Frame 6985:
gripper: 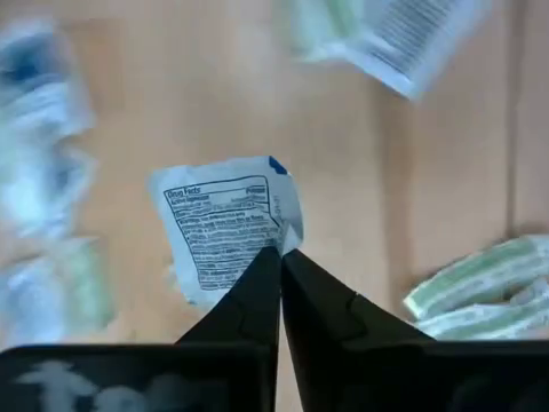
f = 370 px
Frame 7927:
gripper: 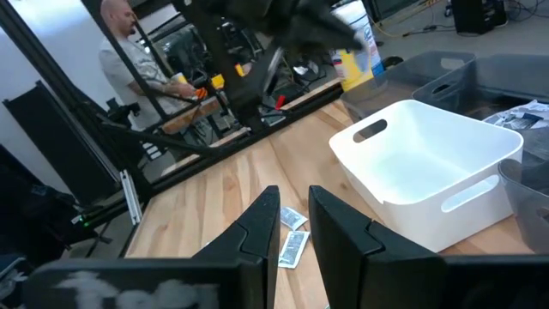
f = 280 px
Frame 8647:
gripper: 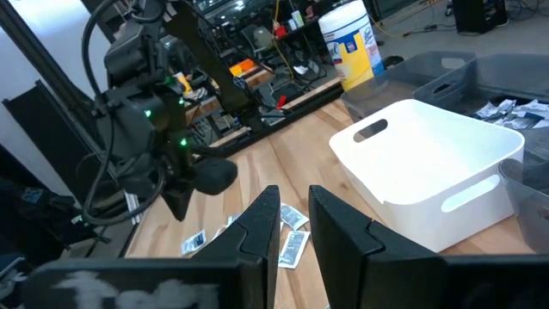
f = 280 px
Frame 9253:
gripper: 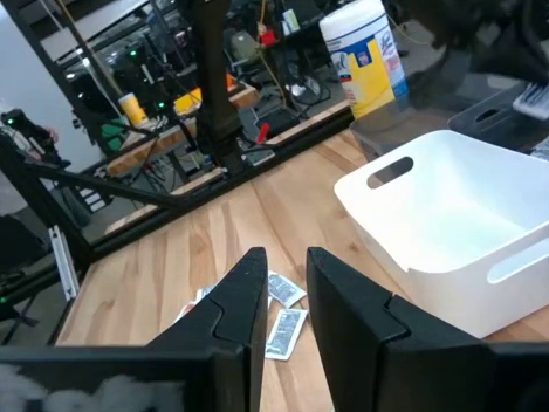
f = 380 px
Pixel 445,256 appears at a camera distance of 37 cm.
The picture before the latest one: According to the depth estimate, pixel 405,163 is 41 cm from the camera.
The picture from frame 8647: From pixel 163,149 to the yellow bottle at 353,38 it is 48 cm.
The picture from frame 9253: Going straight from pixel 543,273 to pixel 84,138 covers 247 cm.
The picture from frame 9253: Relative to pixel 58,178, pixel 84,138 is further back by 157 cm.
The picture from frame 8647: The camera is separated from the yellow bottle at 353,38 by 62 cm.
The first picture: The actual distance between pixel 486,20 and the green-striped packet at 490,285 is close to 10 cm.
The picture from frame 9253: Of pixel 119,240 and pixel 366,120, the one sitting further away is pixel 119,240.
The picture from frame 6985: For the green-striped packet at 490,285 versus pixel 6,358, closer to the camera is pixel 6,358.
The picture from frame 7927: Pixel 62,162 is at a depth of 305 cm.
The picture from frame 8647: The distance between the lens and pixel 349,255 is 7 cm.
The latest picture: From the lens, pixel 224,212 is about 71 cm away.
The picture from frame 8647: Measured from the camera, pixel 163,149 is 38 cm away.
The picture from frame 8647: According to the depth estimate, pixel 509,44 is 242 cm from the camera.
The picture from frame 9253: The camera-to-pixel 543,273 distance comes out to 27 cm.
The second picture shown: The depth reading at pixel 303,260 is 35 cm.
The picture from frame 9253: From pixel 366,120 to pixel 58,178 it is 57 cm.
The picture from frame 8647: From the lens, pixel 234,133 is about 87 cm away.
